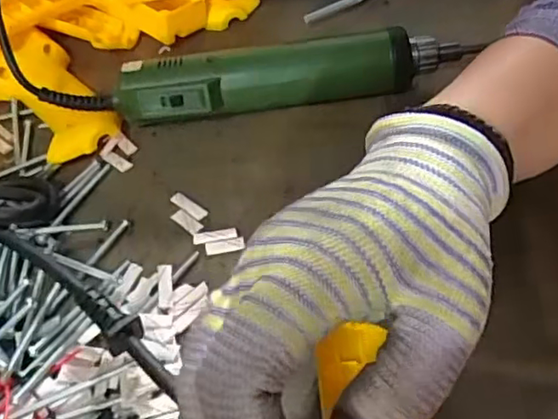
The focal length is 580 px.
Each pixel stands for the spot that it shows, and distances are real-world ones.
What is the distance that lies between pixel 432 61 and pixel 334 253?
231 millimetres

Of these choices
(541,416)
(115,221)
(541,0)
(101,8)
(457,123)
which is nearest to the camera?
(457,123)

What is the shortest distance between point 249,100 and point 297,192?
70 millimetres

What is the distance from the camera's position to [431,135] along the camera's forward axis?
223 millimetres

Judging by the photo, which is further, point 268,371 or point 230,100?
point 230,100

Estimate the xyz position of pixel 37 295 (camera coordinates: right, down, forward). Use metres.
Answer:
(-0.120, 0.042, 0.300)

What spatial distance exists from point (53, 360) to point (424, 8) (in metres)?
0.352

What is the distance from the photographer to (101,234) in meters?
0.330

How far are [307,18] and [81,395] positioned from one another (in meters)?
0.286

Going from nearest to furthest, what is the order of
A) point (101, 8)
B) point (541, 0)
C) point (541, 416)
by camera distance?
1. point (541, 416)
2. point (541, 0)
3. point (101, 8)

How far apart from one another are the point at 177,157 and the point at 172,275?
87 millimetres

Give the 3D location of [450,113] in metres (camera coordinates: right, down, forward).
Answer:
(0.069, -0.039, 0.227)

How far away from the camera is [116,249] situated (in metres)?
0.321

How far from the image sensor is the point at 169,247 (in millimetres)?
318

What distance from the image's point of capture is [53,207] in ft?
1.084

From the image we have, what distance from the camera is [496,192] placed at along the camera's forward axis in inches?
8.90

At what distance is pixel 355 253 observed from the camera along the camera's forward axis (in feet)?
0.568

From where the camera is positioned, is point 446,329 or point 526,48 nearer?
point 446,329

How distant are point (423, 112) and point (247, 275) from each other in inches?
3.99

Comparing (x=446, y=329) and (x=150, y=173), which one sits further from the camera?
(x=150, y=173)

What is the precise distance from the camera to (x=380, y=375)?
182 millimetres

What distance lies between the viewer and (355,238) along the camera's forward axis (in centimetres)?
17.6

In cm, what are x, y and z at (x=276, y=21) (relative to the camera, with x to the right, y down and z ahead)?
(-0.2, -14.7, 43.6)
